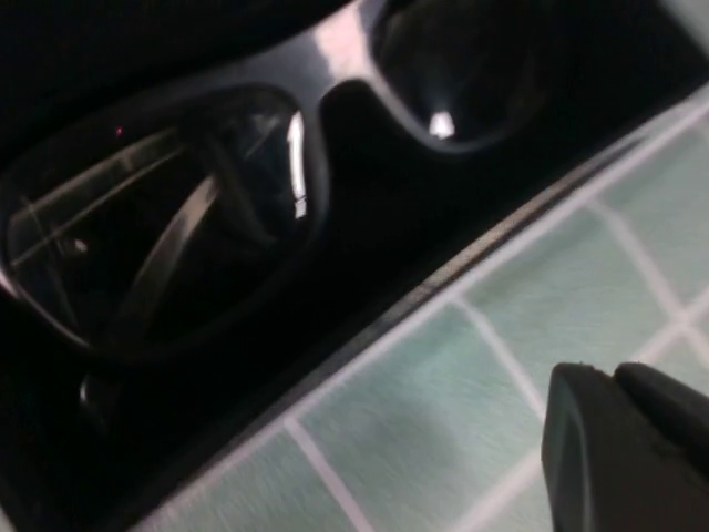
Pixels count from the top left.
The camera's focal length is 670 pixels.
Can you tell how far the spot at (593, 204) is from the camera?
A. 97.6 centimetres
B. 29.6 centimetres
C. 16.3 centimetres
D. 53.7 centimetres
C
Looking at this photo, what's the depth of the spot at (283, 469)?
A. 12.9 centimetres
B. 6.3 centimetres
A
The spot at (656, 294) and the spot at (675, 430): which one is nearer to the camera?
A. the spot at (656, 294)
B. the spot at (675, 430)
B
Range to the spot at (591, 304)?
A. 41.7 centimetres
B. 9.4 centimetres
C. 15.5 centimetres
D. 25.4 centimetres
C
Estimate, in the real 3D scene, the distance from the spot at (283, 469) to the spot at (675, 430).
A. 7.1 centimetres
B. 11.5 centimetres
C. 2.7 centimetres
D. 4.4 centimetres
A
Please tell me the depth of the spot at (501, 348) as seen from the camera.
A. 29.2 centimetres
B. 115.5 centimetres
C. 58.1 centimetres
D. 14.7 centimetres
D
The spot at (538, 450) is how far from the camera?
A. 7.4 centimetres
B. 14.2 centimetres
B
